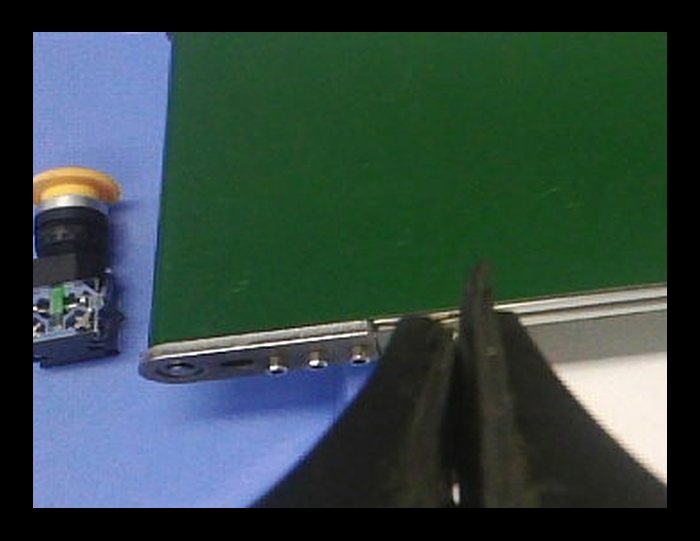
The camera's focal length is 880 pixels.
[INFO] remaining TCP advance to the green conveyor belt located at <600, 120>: 22.7 cm
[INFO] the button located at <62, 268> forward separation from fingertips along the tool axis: 22.5 cm
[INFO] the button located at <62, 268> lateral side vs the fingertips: Left
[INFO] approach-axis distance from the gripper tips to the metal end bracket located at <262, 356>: 16.5 cm
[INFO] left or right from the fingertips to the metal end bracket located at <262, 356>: Left
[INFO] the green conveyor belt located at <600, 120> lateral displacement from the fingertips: 5.8 cm right
